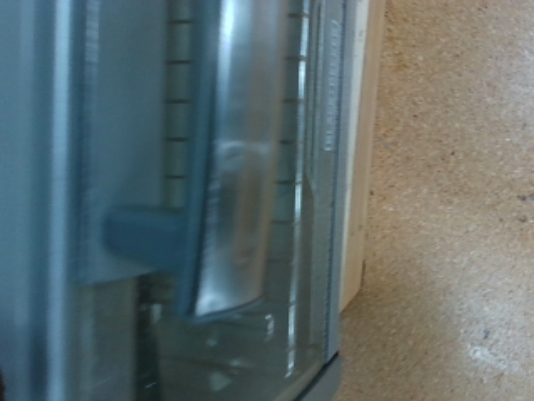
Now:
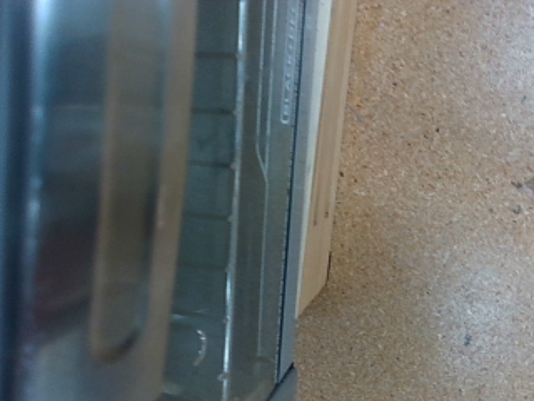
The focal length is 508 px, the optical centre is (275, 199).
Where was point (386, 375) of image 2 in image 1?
[416, 368]
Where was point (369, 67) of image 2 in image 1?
[393, 103]
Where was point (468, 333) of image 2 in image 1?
[486, 328]
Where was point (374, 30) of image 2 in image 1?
[396, 73]
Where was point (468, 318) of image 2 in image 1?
[485, 314]
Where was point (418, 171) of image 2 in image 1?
[437, 188]
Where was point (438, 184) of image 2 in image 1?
[455, 199]
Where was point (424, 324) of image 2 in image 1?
[448, 322]
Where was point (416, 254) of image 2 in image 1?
[438, 260]
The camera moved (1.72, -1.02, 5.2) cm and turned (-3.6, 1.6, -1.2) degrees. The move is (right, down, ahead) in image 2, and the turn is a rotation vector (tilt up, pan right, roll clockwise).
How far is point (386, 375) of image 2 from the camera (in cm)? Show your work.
In image 1: (416, 368)
Lens distortion: small
Corrected for the turn = (416, 368) rotated by (3.6, -1.6, 1.2) degrees = (395, 335)
Parallax in y = 335 - 375 = -40 px
Pixels from centre = 335 - 199 = 136 px
Depth = (focal length · move down - pixels from centre · move ahead) / parallax = (508 · (-1.02) - 136 · 5.2) / (-40) = (-518.16 - 707.2) / (-40) = -1225.36 / (-40) = 30.6 cm
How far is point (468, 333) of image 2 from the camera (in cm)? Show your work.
In image 1: (486, 328)
Lens distortion: small
Corrected for the turn = (486, 328) rotated by (3.6, -1.6, 1.2) degrees = (464, 297)
Parallax in y = 297 - 333 = -36 px
Pixels from centre = 297 - 199 = 98 px
Depth = (focal length · move down - pixels from centre · move ahead) / parallax = (508 · (-1.02) - 98 · 5.2) / (-36) = (-518.16 - 509.6) / (-36) = -1027.76 / (-36) = 28.5 cm
